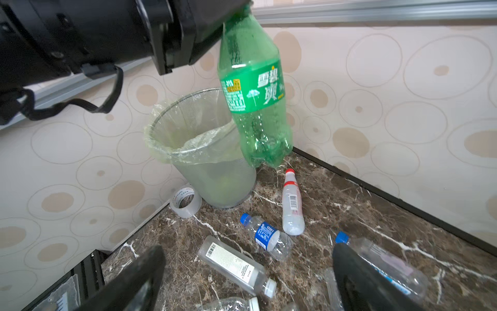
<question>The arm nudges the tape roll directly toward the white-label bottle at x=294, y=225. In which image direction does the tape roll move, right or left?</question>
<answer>right</answer>
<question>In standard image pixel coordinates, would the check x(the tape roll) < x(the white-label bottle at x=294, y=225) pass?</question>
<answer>yes</answer>
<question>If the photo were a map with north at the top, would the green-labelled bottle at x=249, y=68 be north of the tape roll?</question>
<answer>yes</answer>
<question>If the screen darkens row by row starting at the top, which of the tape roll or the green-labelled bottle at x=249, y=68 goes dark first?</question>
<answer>the green-labelled bottle</answer>
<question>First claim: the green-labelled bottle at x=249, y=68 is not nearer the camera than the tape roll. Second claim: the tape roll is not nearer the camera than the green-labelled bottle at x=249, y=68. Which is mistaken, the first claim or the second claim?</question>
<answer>the first claim</answer>
